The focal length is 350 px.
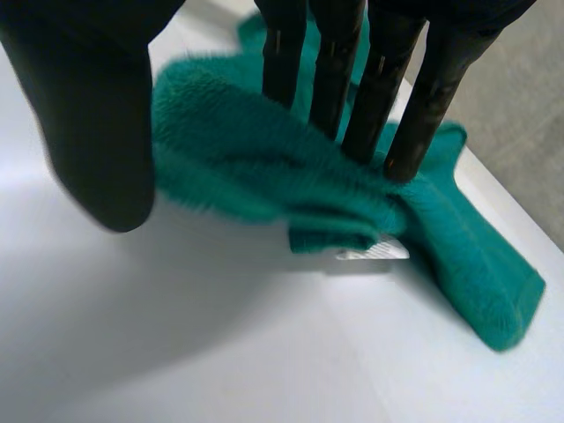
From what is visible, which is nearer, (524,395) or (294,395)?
(294,395)

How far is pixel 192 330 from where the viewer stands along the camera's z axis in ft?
0.630

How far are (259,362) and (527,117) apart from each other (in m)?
0.585

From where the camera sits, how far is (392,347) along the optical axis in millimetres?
245

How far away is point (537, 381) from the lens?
0.957ft

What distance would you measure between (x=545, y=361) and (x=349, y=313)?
8.36 inches

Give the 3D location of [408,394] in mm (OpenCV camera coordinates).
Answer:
(86, 124, 230)

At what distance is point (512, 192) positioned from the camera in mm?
567

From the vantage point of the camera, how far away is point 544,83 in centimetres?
53.0

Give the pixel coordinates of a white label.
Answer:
(370, 252)

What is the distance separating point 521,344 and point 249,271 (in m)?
0.264

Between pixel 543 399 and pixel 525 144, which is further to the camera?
pixel 525 144

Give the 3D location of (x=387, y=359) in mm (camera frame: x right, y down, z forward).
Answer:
(74, 104, 237)

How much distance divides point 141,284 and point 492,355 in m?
0.281

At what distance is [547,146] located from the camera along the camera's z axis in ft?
1.741

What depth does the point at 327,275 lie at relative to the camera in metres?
0.255

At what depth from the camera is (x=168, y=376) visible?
0.574 feet

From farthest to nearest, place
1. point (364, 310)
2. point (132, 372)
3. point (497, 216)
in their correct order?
point (497, 216), point (364, 310), point (132, 372)
